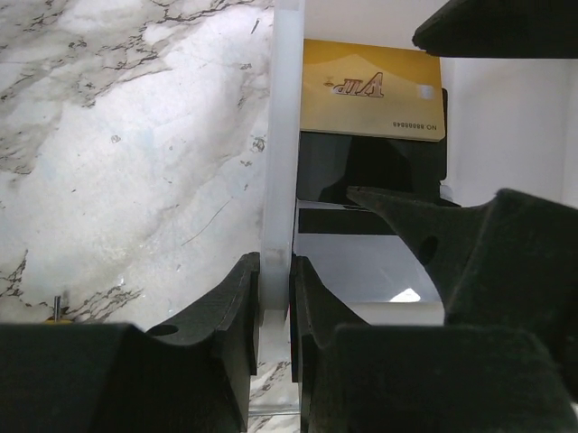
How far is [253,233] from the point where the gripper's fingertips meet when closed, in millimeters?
53

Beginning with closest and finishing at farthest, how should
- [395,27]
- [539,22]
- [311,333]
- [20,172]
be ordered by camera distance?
[311,333]
[539,22]
[20,172]
[395,27]

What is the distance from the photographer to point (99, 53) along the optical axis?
7.12 inches

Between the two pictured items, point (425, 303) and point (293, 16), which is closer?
point (293, 16)

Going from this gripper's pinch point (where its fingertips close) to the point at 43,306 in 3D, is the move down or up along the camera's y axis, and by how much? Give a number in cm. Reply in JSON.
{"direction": "down", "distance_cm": 2.5}

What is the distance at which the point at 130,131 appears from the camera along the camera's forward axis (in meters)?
0.185

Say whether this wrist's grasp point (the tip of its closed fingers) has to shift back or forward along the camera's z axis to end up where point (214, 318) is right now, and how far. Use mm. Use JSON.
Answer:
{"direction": "back", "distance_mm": 68}

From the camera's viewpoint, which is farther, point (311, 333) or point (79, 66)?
point (79, 66)

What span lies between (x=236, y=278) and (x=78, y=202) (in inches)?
4.65

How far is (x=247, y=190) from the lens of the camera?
19.7cm

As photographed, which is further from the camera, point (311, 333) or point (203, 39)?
point (203, 39)

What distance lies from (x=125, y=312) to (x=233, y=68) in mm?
145

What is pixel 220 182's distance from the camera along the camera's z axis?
0.638ft

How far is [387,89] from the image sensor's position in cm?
19.2

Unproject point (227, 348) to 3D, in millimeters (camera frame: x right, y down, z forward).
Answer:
(-12, 23, 65)

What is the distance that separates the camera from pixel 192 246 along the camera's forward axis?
0.631ft

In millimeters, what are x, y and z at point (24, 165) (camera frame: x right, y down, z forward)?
(-134, -28, 176)

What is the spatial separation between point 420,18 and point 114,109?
7.01 inches

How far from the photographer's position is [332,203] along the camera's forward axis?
18.9cm

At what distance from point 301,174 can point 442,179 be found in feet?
0.265

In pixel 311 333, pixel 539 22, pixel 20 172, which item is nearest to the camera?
pixel 311 333

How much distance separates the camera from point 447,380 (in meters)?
0.030

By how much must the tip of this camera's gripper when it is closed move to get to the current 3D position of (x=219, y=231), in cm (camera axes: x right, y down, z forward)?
(-3.3, -1.3, 4.6)

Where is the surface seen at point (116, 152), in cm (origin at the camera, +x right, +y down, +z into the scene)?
(-9.1, -3.6, 18.4)

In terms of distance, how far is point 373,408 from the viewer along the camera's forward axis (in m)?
0.029

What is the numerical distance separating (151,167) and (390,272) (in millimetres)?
144

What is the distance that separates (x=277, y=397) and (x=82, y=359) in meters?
0.195
